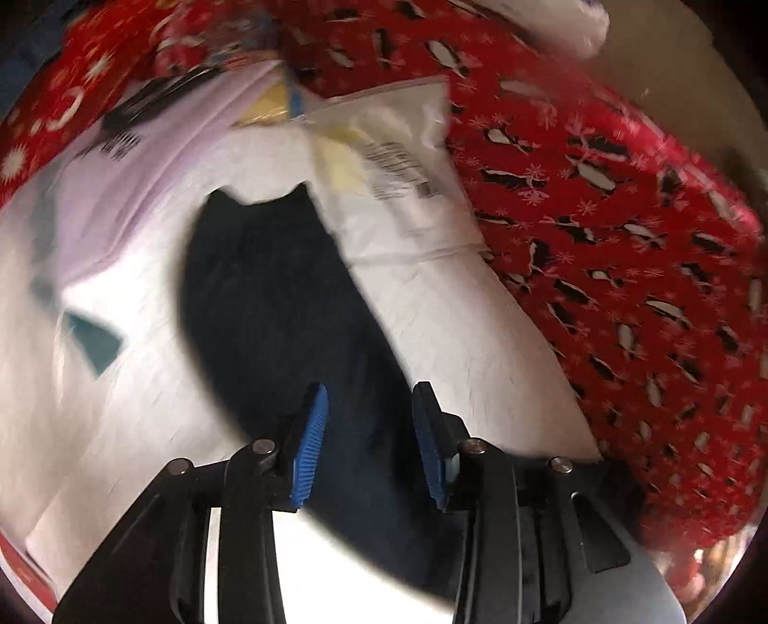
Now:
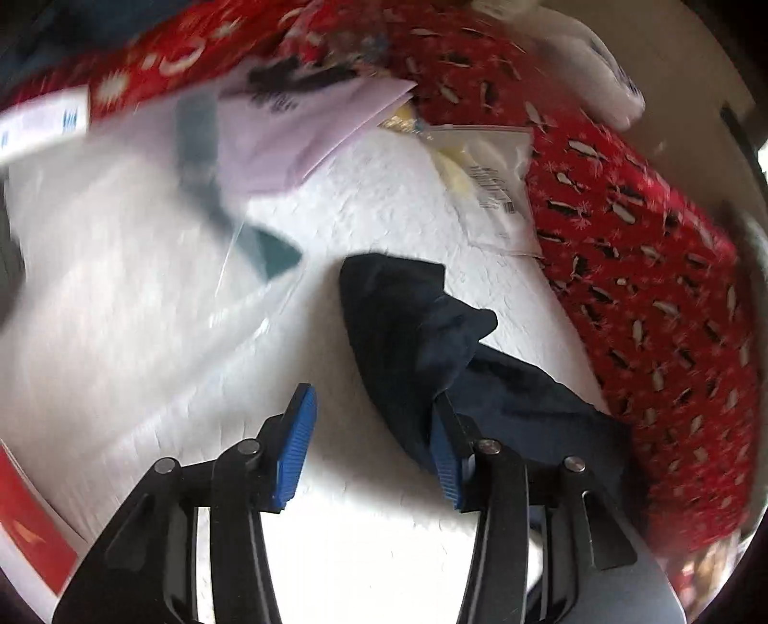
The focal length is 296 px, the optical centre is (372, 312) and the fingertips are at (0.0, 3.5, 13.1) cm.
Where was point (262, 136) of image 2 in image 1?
[101, 195]
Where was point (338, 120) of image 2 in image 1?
[170, 147]
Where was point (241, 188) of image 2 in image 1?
[73, 275]
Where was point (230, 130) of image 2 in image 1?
[77, 197]
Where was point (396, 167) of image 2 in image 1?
[249, 179]
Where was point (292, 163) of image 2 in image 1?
[112, 226]
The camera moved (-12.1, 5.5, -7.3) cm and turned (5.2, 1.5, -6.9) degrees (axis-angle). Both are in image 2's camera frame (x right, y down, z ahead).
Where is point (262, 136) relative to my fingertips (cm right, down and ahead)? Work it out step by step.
Same point in image 1: (101, 195)
Lens distortion: too large to triangulate
Estimated depth ≈ 23.3 cm
Right of the camera ≈ -10.5 cm
Down from the camera ≈ -16.9 cm
From the fingertips = (right, down, depth) - fingertips = (-10.5, -16.9, 23.3) - (0.0, 3.5, 13.1) = (-10.5, -20.4, 10.2) cm
Between the fingers? no
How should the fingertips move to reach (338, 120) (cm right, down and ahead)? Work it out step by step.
Same point in image 1: (170, 147)
Lens distortion: too large to triangulate
Estimated depth ≈ 25.3 cm
Right of the camera ≈ -3.4 cm
Down from the camera ≈ -19.5 cm
From the fingertips = (right, down, depth) - fingertips = (-3.4, -19.5, 25.3) - (0.0, 3.5, 13.1) = (-3.4, -23.0, 12.2) cm
Between the fingers? no
